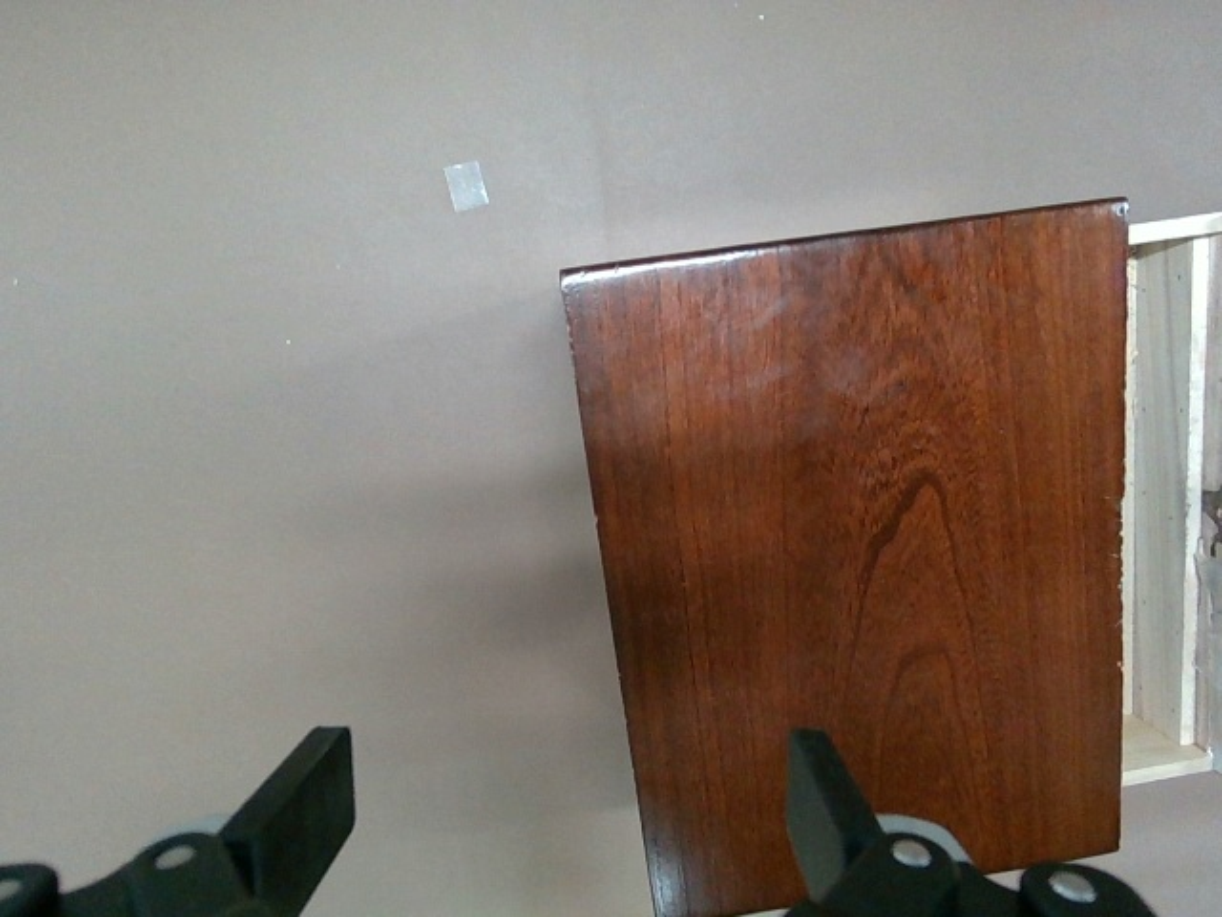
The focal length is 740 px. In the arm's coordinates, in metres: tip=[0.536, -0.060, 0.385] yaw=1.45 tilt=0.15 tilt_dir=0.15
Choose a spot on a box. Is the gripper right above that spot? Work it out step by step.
Box: pixel (858, 533)
Going straight down, the gripper lands at: (580, 431)
Gap right in the picture ≈ 0.132 m
Gap up in the picture ≈ -0.015 m
Picture right, in the arm's axes = (cos(yaw), sin(yaw)) = (cos(1.45), sin(1.45)) = (0.121, 0.993)
Picture up, in the arm's axes = (-sin(yaw), cos(yaw)) = (-0.993, 0.121)
Move = gap right · picture right + gap up · picture up = 0.132 · (0.121, 0.993) + (-0.015) · (-0.993, 0.121) = (0.031, 0.129) m
New position = tip + move = (0.536, -0.060) + (0.031, 0.129) = (0.567, 0.069) m
Length of the move = √(0.031² + 0.129²) = 0.133 m
Lined up (within 0.02 m)? 0.133 ≥ 0.02, so no
